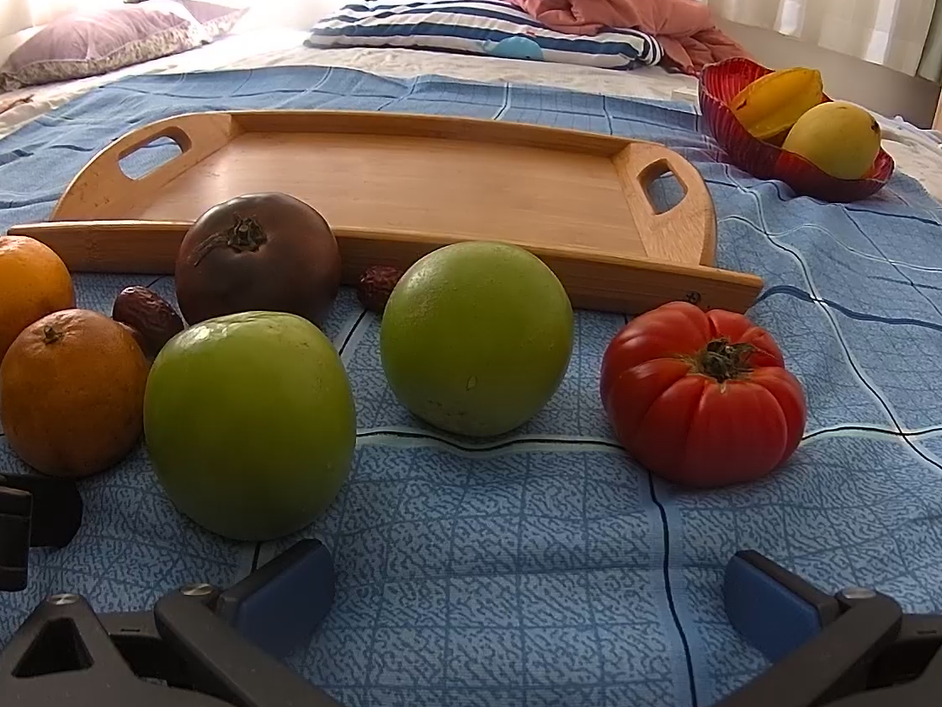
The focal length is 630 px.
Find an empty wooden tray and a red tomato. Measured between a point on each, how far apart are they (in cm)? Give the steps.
Empty wooden tray: pixel (412, 179), depth ≈ 37.6 cm
Red tomato: pixel (703, 390), depth ≈ 17.4 cm
Offset in the image plane ≈ 18.4 cm
Depth offset = 37.6 − 17.4 = 20.2 cm
Straight-line distance = √(offset in the image plane² + depth offset²) = √(18.4² + 20.2²) = 27.3 cm
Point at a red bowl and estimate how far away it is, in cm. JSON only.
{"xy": [790, 163], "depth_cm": 50.6}
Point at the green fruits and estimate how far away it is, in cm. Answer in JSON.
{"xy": [248, 424], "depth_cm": 13.5}
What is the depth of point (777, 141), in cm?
54.5
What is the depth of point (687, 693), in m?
0.127
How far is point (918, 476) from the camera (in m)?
0.186
